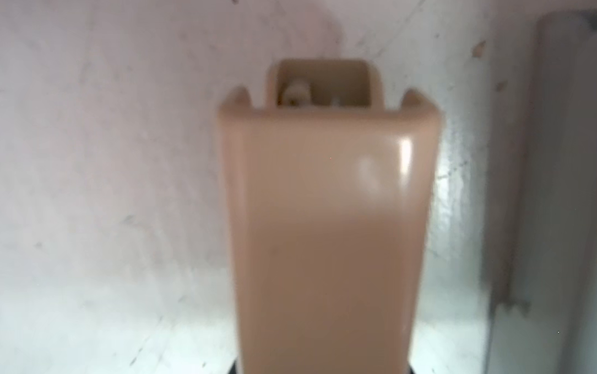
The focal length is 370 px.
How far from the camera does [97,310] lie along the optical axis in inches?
4.47

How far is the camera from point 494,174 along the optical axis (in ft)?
0.281

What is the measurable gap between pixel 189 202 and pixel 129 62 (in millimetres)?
34

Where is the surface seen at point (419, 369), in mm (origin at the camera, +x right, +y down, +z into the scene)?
(36, 50, 115)

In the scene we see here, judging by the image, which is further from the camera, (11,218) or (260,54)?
(11,218)

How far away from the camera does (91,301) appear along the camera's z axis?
112 mm

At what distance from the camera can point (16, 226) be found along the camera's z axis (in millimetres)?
102

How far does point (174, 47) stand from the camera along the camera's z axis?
0.260ft

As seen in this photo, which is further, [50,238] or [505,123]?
[50,238]

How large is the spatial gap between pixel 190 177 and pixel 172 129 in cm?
1.2

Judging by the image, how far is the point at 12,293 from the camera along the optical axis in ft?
0.368

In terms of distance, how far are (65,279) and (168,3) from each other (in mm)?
78

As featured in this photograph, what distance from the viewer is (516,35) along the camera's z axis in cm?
7.1

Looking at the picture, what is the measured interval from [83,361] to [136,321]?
0.94 inches

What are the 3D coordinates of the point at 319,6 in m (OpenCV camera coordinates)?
(0.004, -0.035, 0.073)

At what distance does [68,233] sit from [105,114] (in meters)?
0.035

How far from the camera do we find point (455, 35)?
0.238ft

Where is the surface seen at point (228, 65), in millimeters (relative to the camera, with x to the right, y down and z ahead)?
(-15, -25, 80)

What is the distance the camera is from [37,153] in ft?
0.304

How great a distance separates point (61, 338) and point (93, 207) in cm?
4.6

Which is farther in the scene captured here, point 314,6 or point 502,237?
point 502,237
